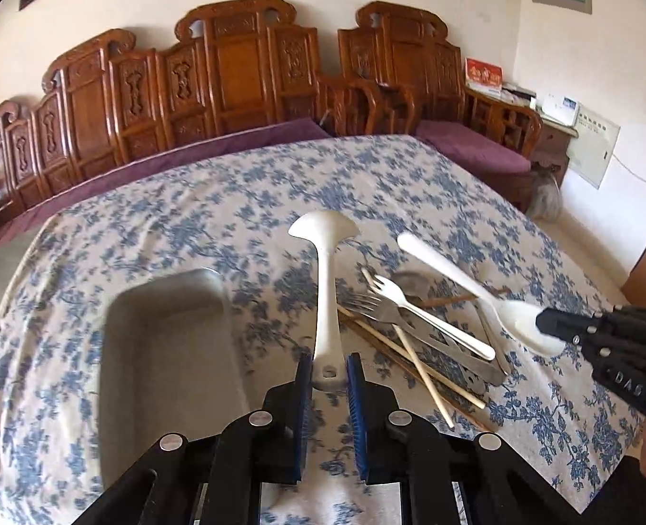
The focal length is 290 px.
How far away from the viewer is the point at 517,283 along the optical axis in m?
0.31

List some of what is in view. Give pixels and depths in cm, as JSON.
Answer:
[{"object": "white ladle", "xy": [326, 294], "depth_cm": 15.4}, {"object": "white rice paddle", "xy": [517, 321], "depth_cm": 18.5}]

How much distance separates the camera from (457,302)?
0.29 metres

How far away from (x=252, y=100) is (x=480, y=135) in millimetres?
1044

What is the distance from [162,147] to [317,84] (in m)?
0.72

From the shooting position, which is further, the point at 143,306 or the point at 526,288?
the point at 526,288

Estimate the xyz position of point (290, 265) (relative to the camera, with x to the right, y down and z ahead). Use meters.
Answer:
(-0.038, 0.003, 0.338)

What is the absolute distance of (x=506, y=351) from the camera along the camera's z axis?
244 mm

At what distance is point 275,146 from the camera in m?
0.64

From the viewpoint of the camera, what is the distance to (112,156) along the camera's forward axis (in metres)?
0.99

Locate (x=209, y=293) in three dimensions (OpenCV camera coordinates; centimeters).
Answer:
(-11.0, 2.8, 26.8)

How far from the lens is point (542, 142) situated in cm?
109.1

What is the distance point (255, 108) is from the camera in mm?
1120

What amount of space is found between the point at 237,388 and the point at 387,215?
1.016 feet

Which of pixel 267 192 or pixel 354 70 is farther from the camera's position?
pixel 354 70

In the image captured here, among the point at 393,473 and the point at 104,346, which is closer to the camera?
the point at 393,473

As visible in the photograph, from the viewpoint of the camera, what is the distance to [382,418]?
0.08m

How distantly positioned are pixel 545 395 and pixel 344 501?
213 mm
